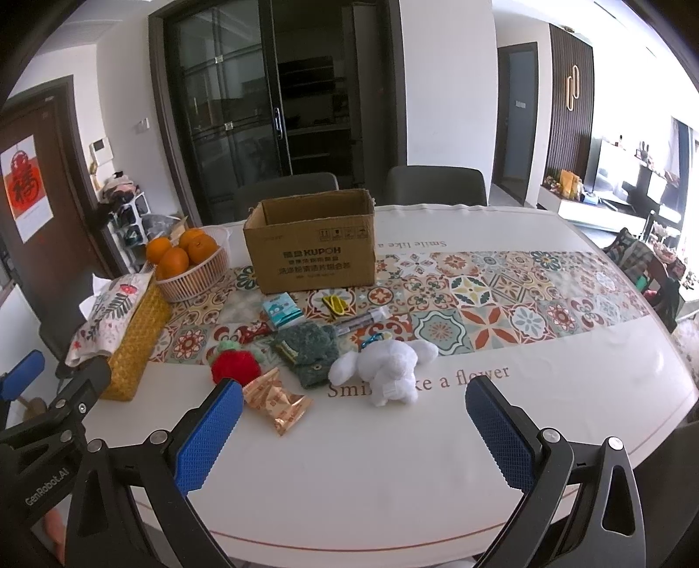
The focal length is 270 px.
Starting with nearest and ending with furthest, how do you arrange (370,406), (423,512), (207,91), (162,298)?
(423,512), (370,406), (162,298), (207,91)

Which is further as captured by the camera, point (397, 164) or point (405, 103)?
point (397, 164)

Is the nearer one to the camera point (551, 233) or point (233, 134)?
point (551, 233)

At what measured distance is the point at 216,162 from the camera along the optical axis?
59.09 inches

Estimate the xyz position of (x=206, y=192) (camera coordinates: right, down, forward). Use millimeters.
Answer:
(-1068, -788, 1634)

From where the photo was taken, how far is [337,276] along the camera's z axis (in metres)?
0.51

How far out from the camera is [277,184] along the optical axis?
2.679 ft

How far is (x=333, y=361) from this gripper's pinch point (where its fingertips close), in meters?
0.26

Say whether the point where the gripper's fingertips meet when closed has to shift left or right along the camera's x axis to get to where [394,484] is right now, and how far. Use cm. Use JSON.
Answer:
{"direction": "right", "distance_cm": 4.7}

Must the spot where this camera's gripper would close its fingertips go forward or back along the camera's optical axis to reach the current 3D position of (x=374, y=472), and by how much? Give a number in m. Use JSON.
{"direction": "forward", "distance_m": 0.146}

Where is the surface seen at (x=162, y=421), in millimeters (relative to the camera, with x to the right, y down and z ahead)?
(-308, 195, 322)

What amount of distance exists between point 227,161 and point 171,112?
1.960ft

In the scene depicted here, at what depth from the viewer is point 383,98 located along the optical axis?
1370mm

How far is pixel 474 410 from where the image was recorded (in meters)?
0.10

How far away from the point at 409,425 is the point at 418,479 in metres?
0.07

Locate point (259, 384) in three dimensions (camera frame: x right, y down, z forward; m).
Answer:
(-0.131, 0.115, 0.344)

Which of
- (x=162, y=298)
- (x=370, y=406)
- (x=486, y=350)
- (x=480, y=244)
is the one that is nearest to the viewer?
(x=370, y=406)

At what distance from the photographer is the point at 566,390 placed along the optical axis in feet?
1.02

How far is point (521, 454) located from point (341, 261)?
0.45 m

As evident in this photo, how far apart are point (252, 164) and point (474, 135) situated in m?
1.45

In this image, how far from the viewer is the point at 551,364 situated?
13.84 inches

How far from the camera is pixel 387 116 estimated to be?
1.45 meters

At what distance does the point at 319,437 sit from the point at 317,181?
758mm

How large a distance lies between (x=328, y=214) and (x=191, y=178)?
162.4 centimetres

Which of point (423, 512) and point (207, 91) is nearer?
point (423, 512)

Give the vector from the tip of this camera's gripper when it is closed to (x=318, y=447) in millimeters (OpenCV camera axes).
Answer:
(-46, 150, 175)

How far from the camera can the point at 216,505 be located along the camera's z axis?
0.774ft
